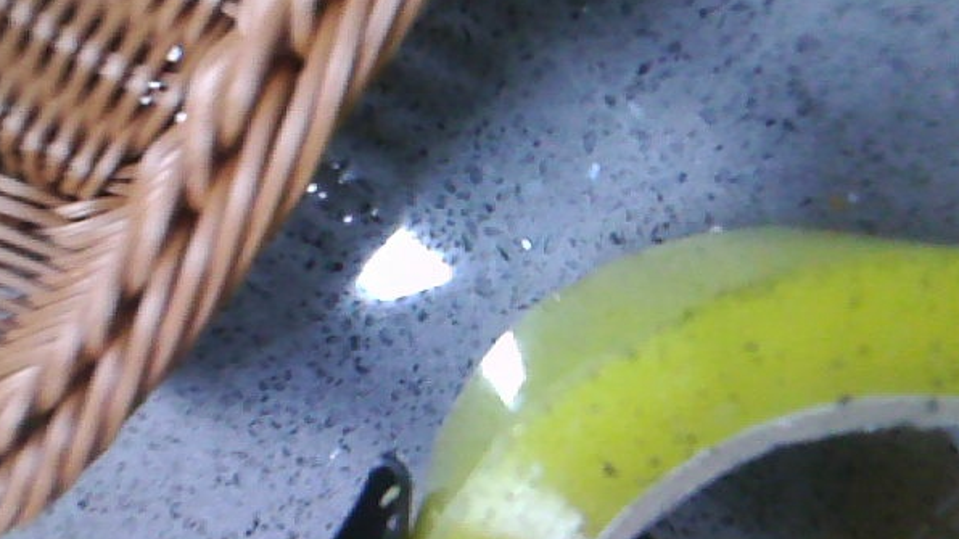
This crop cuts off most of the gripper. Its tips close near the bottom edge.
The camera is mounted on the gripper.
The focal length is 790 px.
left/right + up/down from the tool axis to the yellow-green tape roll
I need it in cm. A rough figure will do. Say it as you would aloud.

Two centimetres to the right, four centimetres up

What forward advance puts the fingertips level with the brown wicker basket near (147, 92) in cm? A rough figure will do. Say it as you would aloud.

Five centimetres

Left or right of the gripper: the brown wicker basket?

Left

